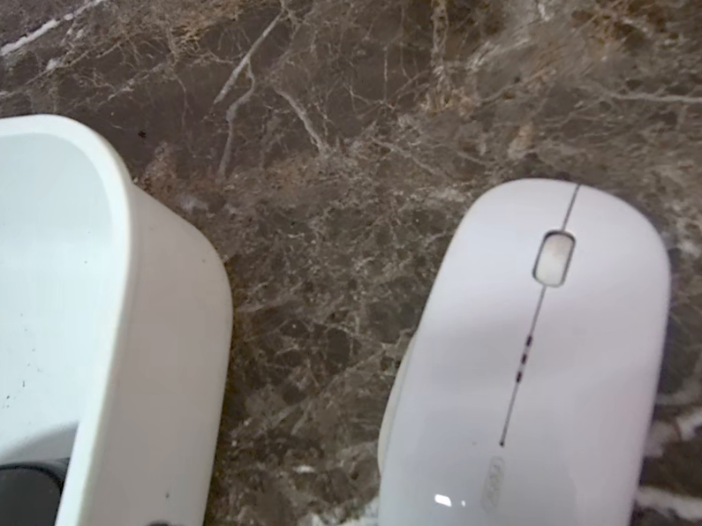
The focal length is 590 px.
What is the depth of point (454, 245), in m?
0.162
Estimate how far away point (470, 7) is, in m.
0.215
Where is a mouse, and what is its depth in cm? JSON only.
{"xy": [524, 388], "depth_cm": 13.7}
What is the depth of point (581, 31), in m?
0.196
